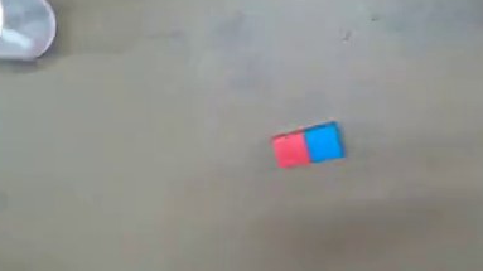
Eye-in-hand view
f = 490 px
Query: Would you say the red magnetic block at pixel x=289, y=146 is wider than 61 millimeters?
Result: No
